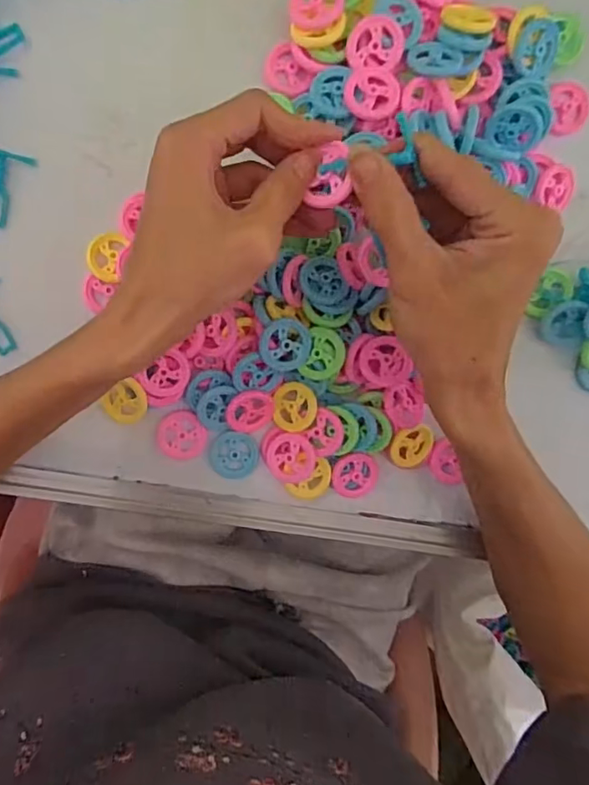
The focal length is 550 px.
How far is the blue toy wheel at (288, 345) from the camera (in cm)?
30.8
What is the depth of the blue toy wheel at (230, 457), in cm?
33.5
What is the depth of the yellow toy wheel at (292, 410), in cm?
32.6
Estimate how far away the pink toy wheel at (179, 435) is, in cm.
33.1
